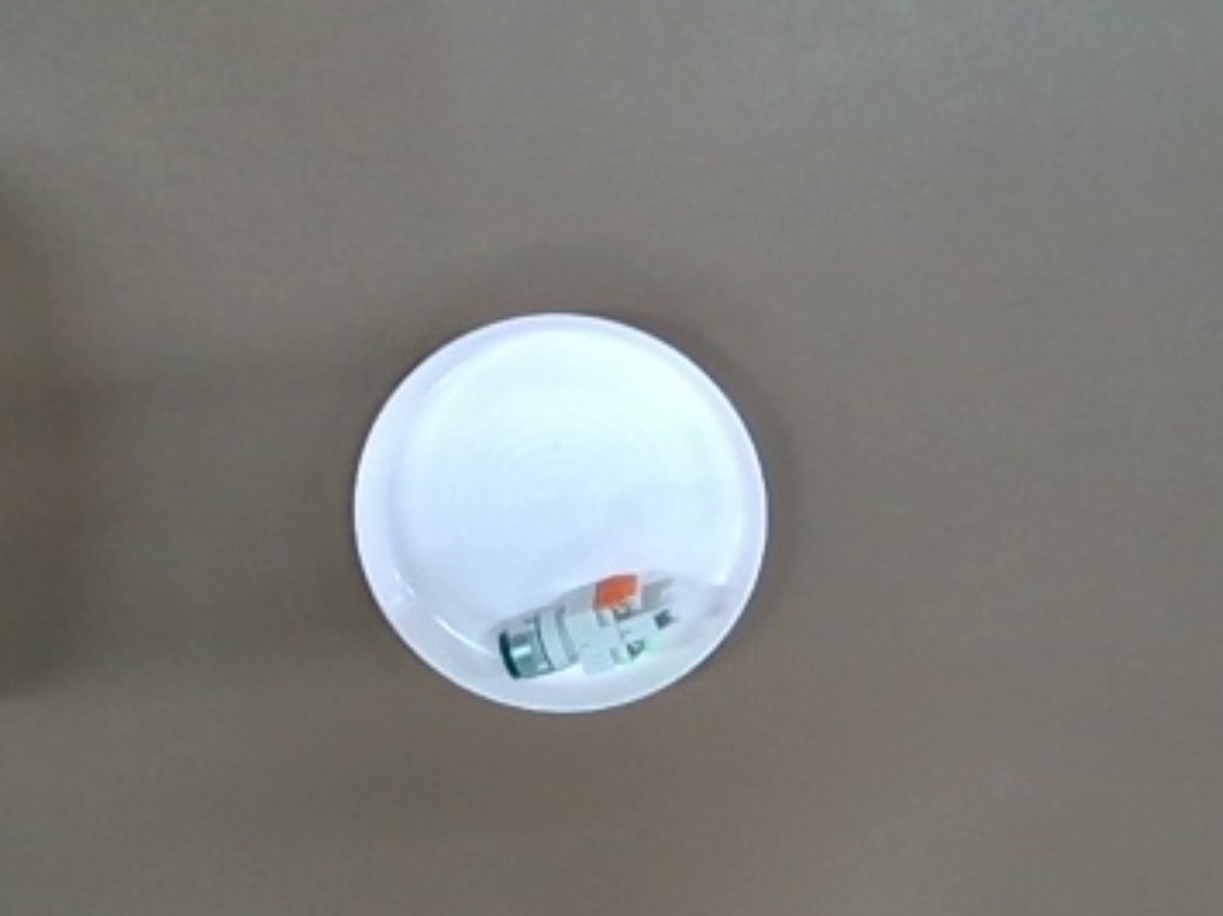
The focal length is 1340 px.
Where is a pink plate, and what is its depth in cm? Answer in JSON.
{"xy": [518, 459], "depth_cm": 60.2}
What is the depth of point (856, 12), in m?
0.551
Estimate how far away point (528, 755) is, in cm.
64.7
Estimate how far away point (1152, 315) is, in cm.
57.9
